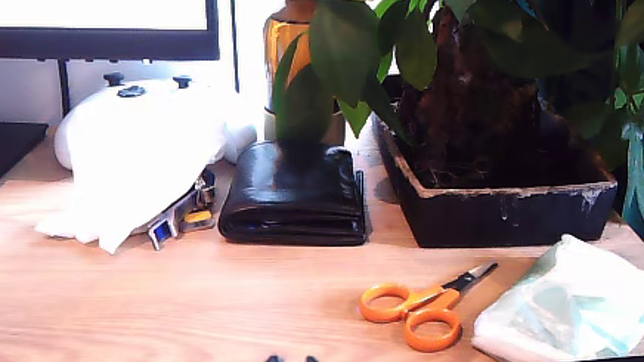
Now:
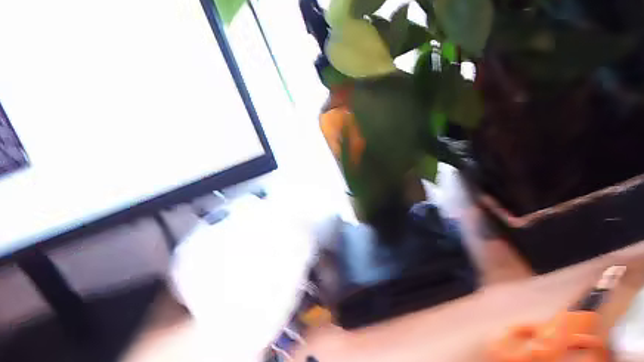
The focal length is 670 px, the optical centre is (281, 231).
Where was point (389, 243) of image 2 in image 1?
[296, 172]
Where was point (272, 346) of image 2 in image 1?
[149, 232]
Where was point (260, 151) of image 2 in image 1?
[203, 26]
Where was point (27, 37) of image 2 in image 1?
out of view
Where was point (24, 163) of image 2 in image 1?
out of view
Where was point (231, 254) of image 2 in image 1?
[135, 129]
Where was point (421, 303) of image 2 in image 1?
[308, 239]
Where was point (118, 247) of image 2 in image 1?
[8, 82]
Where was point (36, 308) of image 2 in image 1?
out of view
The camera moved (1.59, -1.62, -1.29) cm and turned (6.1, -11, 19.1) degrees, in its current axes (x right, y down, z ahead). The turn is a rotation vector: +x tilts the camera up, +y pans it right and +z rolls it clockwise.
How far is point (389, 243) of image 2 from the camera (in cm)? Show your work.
Same point in image 1: (296, 172)
Lens distortion: small
Without the rotation = (296, 172) rotated by (-6.1, 11, -19.1) degrees = (415, 219)
Shift in x = 415 − 389 = 26 px
Pixels from centre = 415 − 281 = 134 px
Depth = (focal length × move right − pixels from centre × move ahead) / shift = (670 × 1.59 − 134 × (-1.29)) / 26 = (1065.3 − (-172.86)) / 26 = 1238.16 / 26 = 47.6 cm
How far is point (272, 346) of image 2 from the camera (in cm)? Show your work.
Same point in image 1: (149, 232)
Lens distortion: small
Without the rotation = (149, 232) rotated by (-6.1, 11, -19.1) degrees = (296, 324)
Shift in x = 296 − 272 = 24 px
Pixels from centre = 296 − 281 = 15 px
Depth = (focal length × move right − pixels from centre × move ahead) / shift = (670 × 1.59 − 15 × (-1.29)) / 24 = (1065.3 − (-19.35)) / 24 = 1084.65 / 24 = 45.2 cm
